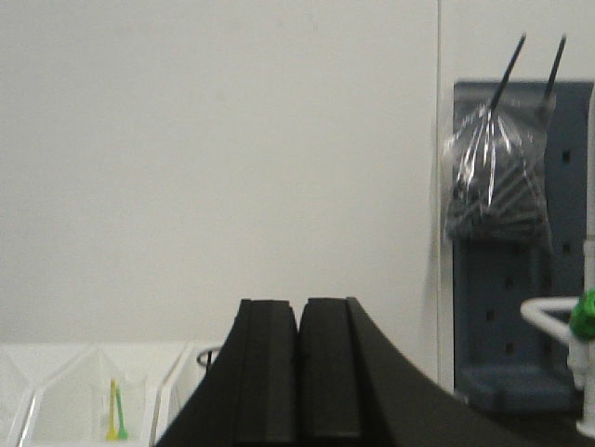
- For this image, determine the depth of point 452,55. I need it in m.
- 0.834 m
- What is the distance between the camera and point 315,140? I need it in m.
- 0.837 m
- Let me know the depth of point 237,284. I need it in m.
- 0.837 m
- I need the actual distance from point 237,284 to point 102,234, not the on-screen one. I need it in m.
- 0.257 m
- Find the distance between point 469,276 and the camera. I need it in m.
- 0.820 m
- Roughly how far is point 469,276 from point 60,344 in the actual scene? I need it in m.
- 0.737 m
